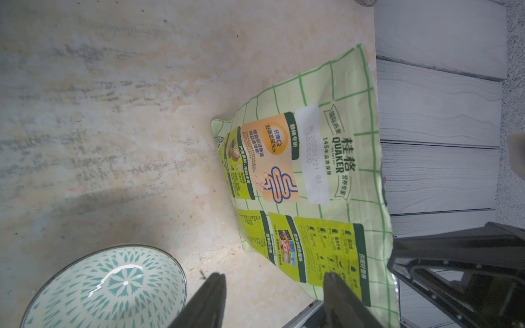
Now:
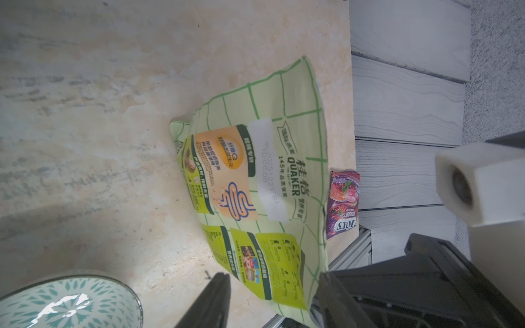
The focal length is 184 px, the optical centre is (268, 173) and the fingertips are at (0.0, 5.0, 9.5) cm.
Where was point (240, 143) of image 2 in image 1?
[286, 130]
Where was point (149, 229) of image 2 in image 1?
[190, 215]
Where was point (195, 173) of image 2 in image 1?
[239, 162]
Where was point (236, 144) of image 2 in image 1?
[282, 131]
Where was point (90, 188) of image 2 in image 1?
[145, 175]
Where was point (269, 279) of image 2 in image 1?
[305, 263]
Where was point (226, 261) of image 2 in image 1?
[264, 244]
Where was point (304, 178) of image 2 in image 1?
[350, 154]
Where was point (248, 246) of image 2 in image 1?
[285, 230]
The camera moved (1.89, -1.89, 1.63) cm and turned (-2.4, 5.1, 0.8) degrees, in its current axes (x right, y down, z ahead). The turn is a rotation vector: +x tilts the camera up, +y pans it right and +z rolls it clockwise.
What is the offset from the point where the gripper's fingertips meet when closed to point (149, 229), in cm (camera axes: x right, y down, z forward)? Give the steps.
Match in image 1: (190, 215)
Lens distortion: small
Without the rotation = (190, 215) rotated by (2.4, -5.1, -0.8) degrees = (171, 210)
Parallax in x = 171 - 149 = 22 px
Pixels from centre = 171 - 268 = -97 px
Depth = (focal length * move right - pixels from centre * move ahead) / parallax = (184 * 1.89 - (-97) * 1.63) / 22 = (347.76 - (-158.11)) / 22 = 505.87 / 22 = 23.0 cm
Right of the camera: about -14.8 cm
Down from the camera: about 6.5 cm
From the fingertips = (right, down, depth) - fingertips = (-14.8, 6.5, 23.0) - (0.0, 5.0, 9.5) = (-14.8, 1.5, 13.5) cm
Between the fingers? no
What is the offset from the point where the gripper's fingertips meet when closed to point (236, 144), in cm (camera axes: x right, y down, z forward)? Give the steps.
Match in image 1: (282, 131)
Lens distortion: small
Without the rotation = (282, 131) rotated by (2.4, -5.1, -0.8) degrees = (265, 123)
Parallax in x = 265 - 236 = 29 px
Pixels from centre = 265 - 268 = -3 px
Depth = (focal length * move right - pixels from centre * move ahead) / parallax = (184 * 1.89 - (-3) * 1.63) / 29 = (347.76 - (-4.89)) / 29 = 352.65 / 29 = 12.2 cm
Right of the camera = (x - centre x) * depth / focal length = (236 - 268) * 12.2 / 184 = -2.1 cm
Down from the camera = (y - centre y) * depth / focal length = (144 - 173) * 12.2 / 184 = -1.9 cm
From the fingertips = (right, down, depth) - fingertips = (-2.1, -1.9, 12.2) - (0.0, 5.0, 9.5) = (-2.1, -6.9, 2.7) cm
Between the fingers? no
